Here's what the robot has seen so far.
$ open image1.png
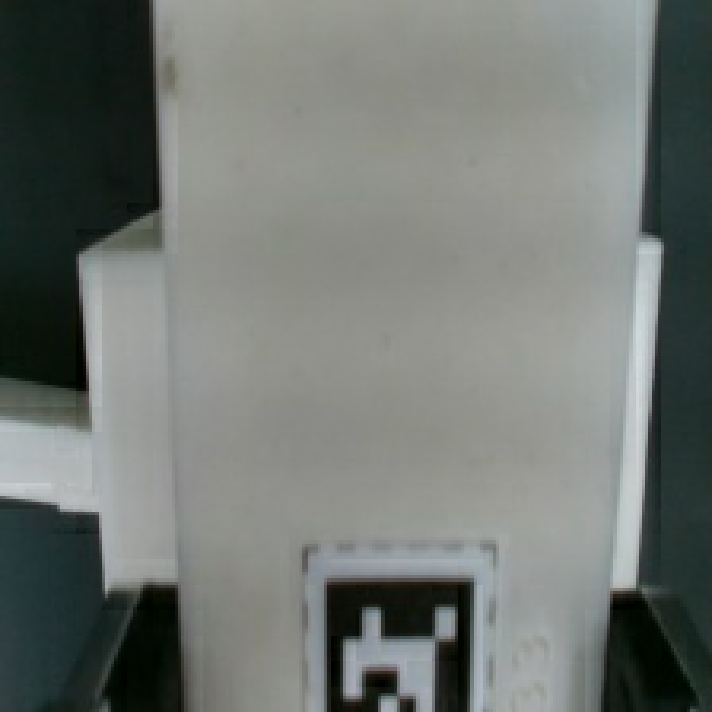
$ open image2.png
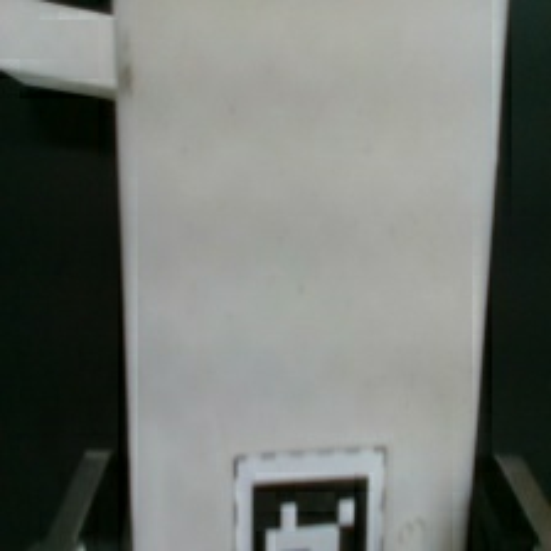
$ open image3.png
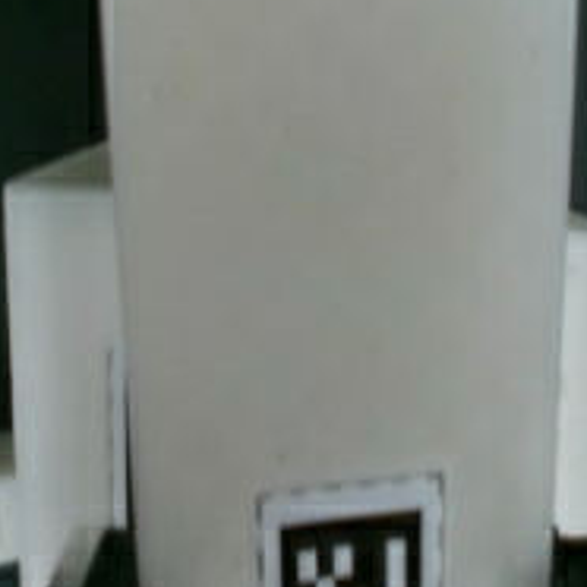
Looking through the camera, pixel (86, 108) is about 0.219 m away.
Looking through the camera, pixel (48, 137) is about 0.220 m away.
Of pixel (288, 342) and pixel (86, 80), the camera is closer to pixel (288, 342).
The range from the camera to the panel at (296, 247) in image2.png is 0.066 m.
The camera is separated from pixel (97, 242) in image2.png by 0.226 m.
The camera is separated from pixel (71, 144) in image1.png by 0.227 m.
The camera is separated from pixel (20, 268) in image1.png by 0.233 m.
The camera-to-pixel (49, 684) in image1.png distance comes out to 0.259 m.
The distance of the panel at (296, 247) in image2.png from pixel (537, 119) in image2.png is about 0.262 m.
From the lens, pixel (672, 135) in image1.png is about 0.235 m away.
